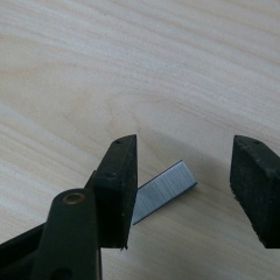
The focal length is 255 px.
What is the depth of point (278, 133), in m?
0.127
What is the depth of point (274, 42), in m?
0.133
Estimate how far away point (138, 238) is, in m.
0.120
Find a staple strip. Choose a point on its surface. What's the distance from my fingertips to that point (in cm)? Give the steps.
Where the fingertips would meet: at (183, 154), depth ≈ 11.2 cm
Staple strip: at (165, 193), depth ≈ 11.2 cm
Ahead = object depth − fingertip depth = 11.2 − 11.2 = 0.0 cm
Right of the fingertips ≈ -0.8 cm
Down from the fingertips ≈ 1.7 cm
Distance = √(ahead² + right² + down²) = √(0.0² + (-0.8)² + 1.7²) = 1.9 cm
